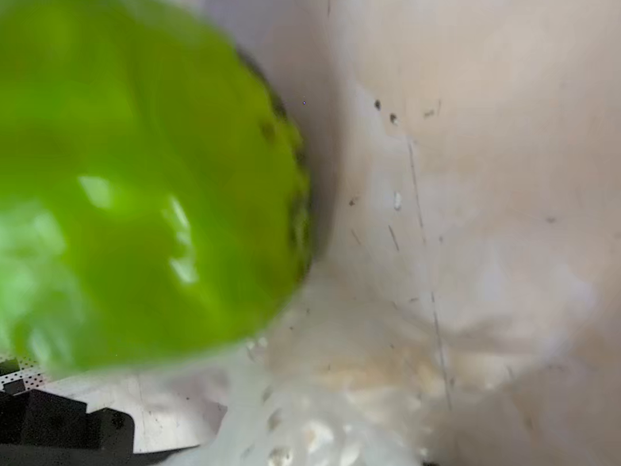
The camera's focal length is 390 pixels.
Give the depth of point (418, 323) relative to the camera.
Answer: 8.8 cm
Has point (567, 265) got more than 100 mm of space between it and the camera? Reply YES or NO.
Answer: NO
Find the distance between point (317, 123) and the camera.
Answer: 10.6 cm
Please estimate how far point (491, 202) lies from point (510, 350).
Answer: 2.8 cm
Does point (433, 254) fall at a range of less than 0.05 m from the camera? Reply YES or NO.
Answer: NO
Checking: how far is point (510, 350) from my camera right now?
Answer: 7.0 cm
